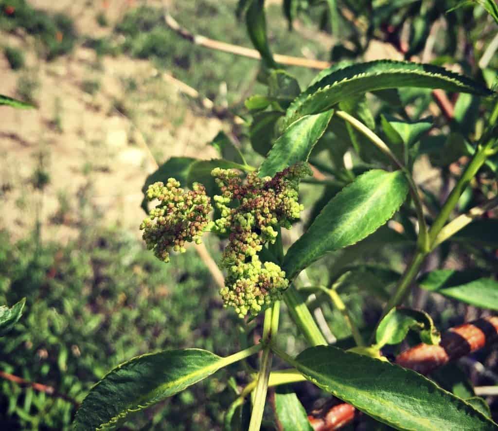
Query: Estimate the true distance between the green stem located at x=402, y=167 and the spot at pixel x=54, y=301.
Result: 522 millimeters
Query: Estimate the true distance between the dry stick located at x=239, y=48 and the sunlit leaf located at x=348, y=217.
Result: 372 millimeters
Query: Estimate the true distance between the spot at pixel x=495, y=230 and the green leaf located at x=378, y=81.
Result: 148 millimeters
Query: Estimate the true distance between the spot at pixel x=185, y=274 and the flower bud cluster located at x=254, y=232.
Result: 605 millimeters
